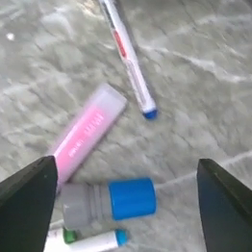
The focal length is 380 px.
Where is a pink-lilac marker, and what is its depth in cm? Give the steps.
Position in the image: (87, 131)
Endpoints: (69, 125), (95, 144)
Span in pixels = √((95 - 69)² + (144 - 125)²) = 32 px
Real span ≈ 2.3 cm
Depth = focal length × real span / span in pixels = 380 × 2.3 / 32 = 27.3 cm
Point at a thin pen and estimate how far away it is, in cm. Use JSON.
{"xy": [121, 39], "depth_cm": 26.1}
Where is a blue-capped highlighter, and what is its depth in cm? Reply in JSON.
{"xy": [109, 202], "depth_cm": 26.0}
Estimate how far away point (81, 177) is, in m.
0.28
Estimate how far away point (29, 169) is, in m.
0.13
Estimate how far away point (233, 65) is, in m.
0.28
